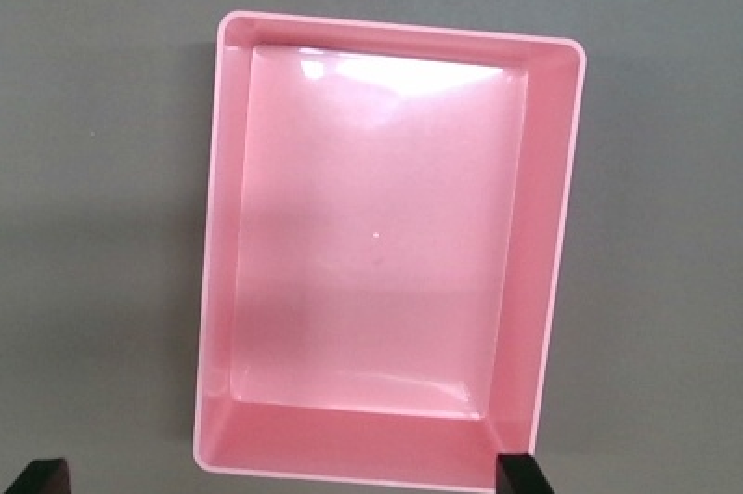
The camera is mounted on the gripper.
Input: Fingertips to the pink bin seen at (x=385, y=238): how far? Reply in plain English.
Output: I'd put it at 42.7 cm.
